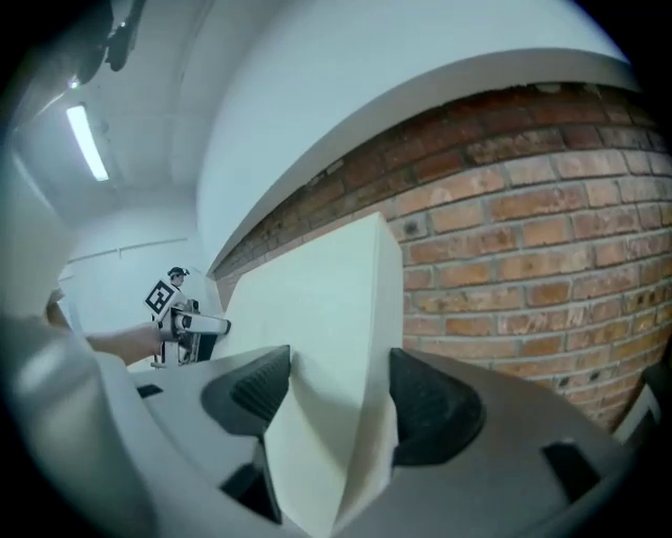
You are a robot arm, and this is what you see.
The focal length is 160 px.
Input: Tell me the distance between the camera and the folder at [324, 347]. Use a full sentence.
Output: Looking through the camera, the folder at [324, 347] is about 3.6 inches away.
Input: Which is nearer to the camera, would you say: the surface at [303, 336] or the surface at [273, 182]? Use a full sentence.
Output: Weighing the surface at [303, 336] against the surface at [273, 182] for camera distance, the nearer is the surface at [303, 336].
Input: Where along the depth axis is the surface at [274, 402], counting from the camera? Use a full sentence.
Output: Along the camera's viewing axis, the surface at [274, 402] is 2.6 inches out.
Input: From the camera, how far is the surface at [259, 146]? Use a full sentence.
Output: From where the picture was taken, the surface at [259, 146] is about 17.5 inches away.
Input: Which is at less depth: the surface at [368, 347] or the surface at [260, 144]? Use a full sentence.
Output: Of the surface at [260, 144] and the surface at [368, 347], the one nearer the lens is the surface at [368, 347].
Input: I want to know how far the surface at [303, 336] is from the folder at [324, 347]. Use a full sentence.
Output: The real-world distance between the surface at [303, 336] and the folder at [324, 347] is approximately 0.7 inches.
